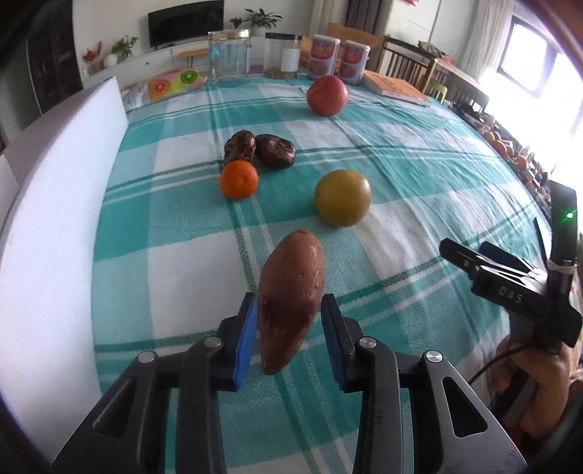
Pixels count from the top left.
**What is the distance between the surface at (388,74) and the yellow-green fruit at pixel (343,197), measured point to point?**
My estimate is 249.0 centimetres.

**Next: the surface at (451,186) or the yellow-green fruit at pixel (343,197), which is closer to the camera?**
The yellow-green fruit at pixel (343,197) sits closer.

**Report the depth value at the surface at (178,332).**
Roughly 13.2 centimetres from the viewpoint.

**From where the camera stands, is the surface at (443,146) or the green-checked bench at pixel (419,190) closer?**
The green-checked bench at pixel (419,190) is closest.

